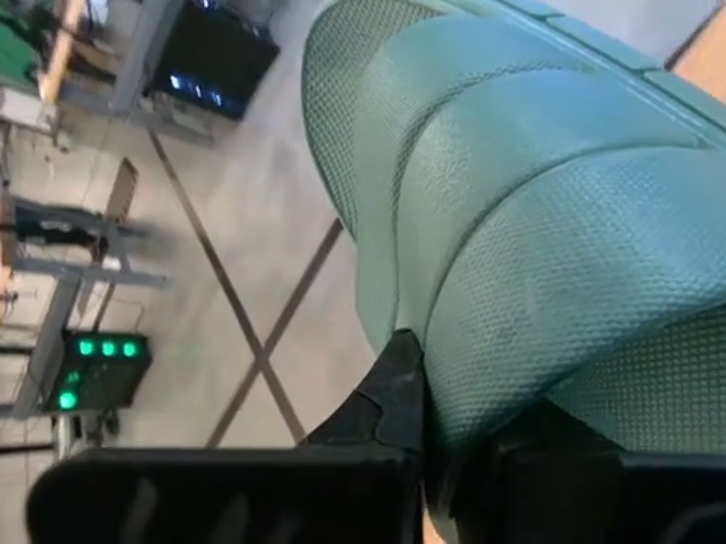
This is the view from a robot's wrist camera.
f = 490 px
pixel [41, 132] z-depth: 5.57 m
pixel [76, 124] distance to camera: 5.19 m
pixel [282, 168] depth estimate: 2.28 m
